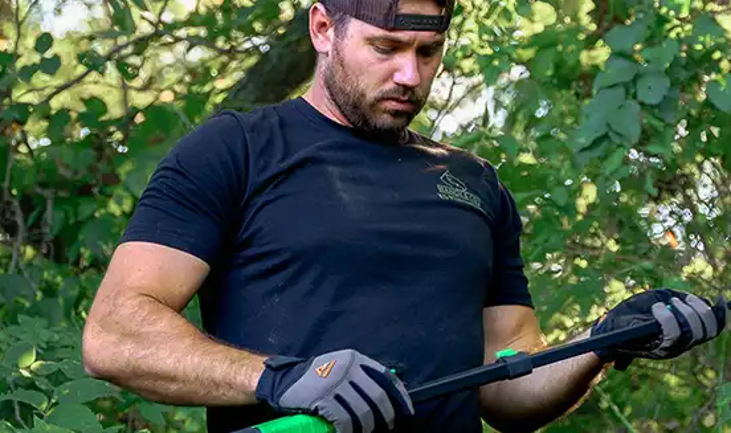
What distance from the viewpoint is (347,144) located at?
3.14 meters

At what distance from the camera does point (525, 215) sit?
527 centimetres

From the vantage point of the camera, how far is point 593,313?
5352mm

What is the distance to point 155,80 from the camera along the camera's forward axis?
619 centimetres

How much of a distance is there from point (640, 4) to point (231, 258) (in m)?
2.36

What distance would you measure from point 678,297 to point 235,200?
77 centimetres

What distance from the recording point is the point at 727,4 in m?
5.55

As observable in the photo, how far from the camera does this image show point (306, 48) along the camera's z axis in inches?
237

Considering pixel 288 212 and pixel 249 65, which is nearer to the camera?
pixel 288 212

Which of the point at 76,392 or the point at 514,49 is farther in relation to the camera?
the point at 514,49

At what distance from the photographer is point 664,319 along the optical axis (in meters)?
3.01

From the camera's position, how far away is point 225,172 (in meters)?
3.05

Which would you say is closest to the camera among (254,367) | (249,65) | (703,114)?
(254,367)

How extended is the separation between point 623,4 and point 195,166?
8.57 ft

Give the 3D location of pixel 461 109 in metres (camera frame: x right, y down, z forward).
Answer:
(0.30, -0.34, 5.75)

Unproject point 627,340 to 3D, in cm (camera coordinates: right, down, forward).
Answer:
(44, 21, 303)

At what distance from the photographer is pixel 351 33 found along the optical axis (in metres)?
3.16

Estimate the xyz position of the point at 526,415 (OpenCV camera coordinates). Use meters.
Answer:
(0.30, 0.36, 3.32)

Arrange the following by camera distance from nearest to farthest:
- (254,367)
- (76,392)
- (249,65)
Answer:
(254,367)
(76,392)
(249,65)

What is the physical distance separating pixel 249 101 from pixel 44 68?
69cm

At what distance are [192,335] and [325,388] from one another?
0.33 metres

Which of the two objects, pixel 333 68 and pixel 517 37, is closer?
pixel 333 68

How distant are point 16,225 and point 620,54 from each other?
2.09 m
